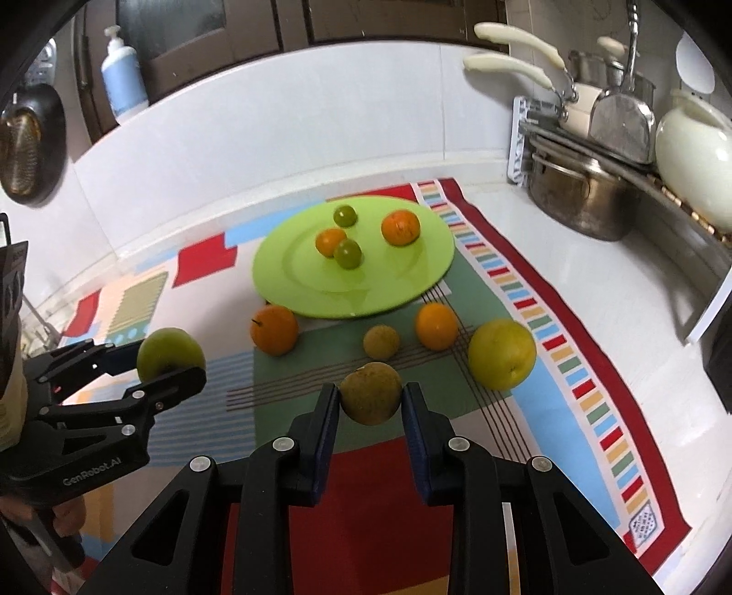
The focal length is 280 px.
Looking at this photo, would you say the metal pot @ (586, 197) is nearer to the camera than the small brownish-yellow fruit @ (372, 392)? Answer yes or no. no
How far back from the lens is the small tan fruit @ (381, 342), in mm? Depth: 203 mm.
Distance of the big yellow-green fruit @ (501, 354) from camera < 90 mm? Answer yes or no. no
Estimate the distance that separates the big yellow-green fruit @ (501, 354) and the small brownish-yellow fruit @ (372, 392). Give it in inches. Around 3.7 in.
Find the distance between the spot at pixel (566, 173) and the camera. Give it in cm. About 27.0 cm.
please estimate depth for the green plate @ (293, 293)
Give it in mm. It's 258 mm away.
